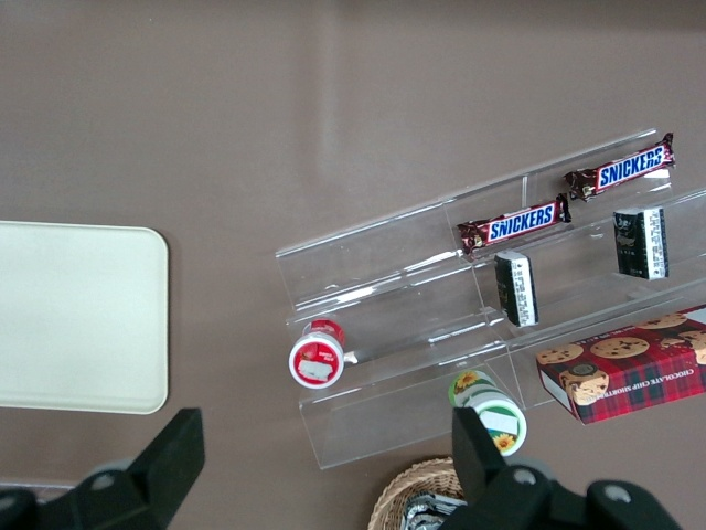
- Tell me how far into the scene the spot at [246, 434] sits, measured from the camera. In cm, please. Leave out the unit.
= 61.3
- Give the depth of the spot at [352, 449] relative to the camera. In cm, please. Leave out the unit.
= 49.3
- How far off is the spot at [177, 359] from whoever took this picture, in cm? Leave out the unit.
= 60.4
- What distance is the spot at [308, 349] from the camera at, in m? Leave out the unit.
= 0.426
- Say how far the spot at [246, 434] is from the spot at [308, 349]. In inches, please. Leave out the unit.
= 10.5
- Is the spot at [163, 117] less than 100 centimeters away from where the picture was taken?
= yep
